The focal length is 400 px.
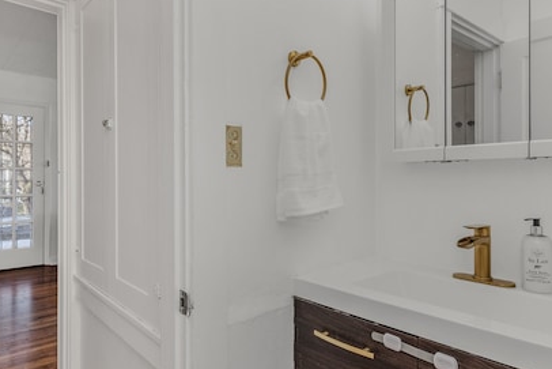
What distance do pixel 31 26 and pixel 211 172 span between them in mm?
2989

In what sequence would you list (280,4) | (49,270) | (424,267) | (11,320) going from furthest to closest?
(49,270) > (11,320) > (424,267) > (280,4)

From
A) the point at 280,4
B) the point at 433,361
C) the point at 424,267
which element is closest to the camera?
the point at 433,361

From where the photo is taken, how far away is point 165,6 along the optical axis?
99 cm

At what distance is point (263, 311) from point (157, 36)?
2.81 feet

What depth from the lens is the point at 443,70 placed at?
1.40 meters

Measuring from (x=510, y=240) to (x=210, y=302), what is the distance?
92cm

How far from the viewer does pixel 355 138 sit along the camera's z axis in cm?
150

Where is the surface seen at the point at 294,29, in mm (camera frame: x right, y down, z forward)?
(53, -492, 1262)

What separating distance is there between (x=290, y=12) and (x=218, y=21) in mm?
321

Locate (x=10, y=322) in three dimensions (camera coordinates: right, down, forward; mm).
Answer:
(-2097, 1081, 2958)

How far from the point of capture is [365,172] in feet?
5.09

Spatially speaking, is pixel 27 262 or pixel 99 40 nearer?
pixel 99 40

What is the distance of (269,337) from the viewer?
1.21 meters

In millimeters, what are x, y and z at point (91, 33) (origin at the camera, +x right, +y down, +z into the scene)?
(-762, -623, 1552)

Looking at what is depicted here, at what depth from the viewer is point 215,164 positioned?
1023 millimetres

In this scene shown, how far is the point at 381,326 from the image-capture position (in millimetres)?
1048

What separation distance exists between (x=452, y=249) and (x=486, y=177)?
0.87ft

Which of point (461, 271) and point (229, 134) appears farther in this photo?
point (461, 271)

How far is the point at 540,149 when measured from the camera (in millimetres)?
1174

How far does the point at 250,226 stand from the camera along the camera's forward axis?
1152 mm

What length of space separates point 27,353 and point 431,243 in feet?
8.41
